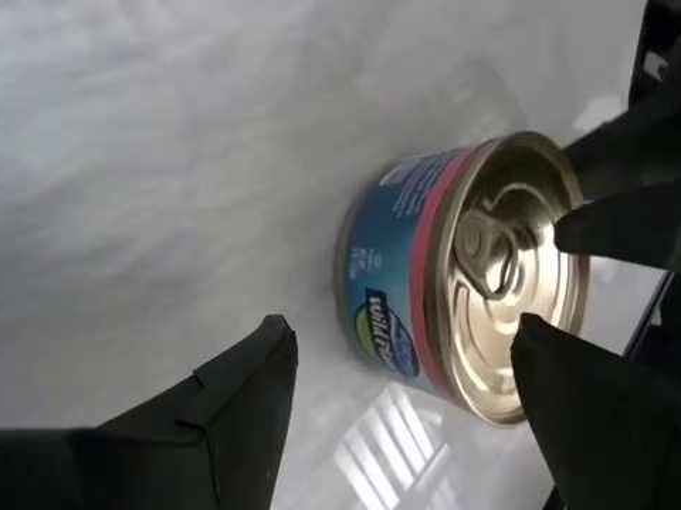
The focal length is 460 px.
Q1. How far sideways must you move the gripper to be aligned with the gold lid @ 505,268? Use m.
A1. 0.033 metres to the right

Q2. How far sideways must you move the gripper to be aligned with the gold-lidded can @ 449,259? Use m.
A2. 0.012 metres to the right

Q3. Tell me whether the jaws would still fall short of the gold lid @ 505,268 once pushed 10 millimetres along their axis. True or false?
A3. True

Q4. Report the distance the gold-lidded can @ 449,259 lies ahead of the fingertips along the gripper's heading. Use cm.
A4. 1.1 centimetres

